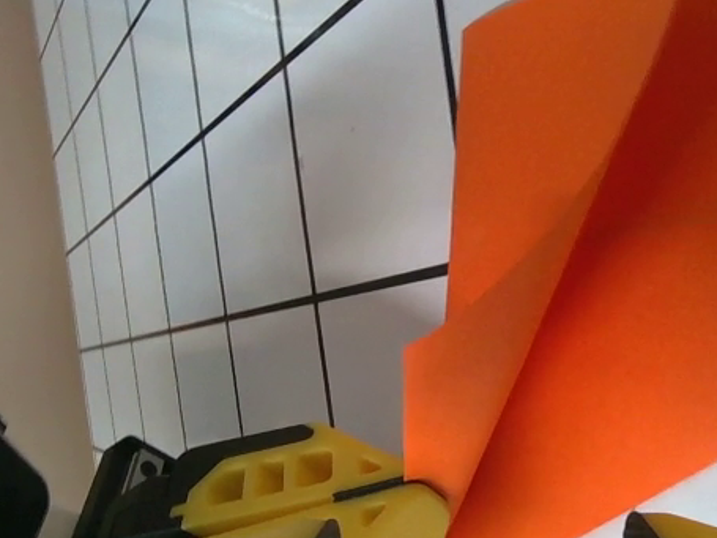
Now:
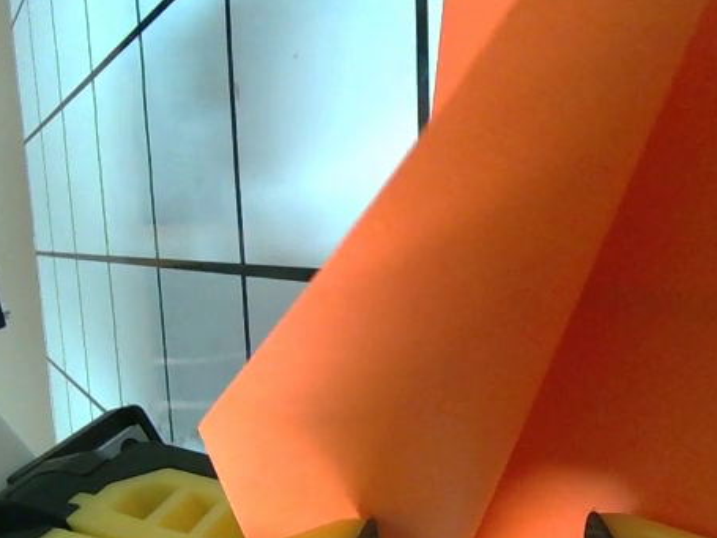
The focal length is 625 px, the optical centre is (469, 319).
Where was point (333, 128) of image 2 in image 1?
[389, 172]
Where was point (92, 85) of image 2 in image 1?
[149, 189]
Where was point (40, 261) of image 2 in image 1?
[85, 357]
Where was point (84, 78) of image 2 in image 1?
[140, 184]
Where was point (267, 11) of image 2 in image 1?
[326, 102]
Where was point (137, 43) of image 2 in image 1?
[200, 146]
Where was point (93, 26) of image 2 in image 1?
[151, 140]
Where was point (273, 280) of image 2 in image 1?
[345, 297]
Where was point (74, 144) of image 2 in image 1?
[129, 243]
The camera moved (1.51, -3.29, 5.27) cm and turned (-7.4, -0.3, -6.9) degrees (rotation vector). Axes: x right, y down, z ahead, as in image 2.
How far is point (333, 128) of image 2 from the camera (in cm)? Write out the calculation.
Match in image 1: (389, 172)
Lens distortion: small
Corrected for the turn = (389, 172) rotated by (7.4, 0.3, 6.9) degrees = (413, 75)
Disparity in x = 413 - 333 = 80 px
Pixels from centre = 413 - 469 = -56 px
Depth = (focal length * move right - pixels from centre * move ahead) / disparity = (625 * 1.51 - (-56) * 5.27) / 80 = (943.75 - (-295.12)) / 80 = 1238.87 / 80 = 15.5 cm
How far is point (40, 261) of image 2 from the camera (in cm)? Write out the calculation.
Match in image 1: (85, 357)
Lens distortion: small
Corrected for the turn = (85, 357) rotated by (7.4, 0.3, 6.9) degrees = (91, 230)
Disparity in x = 91 - 40 = 51 px
Pixels from centre = 91 - 469 = -378 px
Depth = (focal length * move right - pixels from centre * move ahead) / disparity = (625 * 1.51 - (-378) * 5.27) / 51 = (943.75 - (-1992.06)) / 51 = 2935.81 / 51 = 57.6 cm
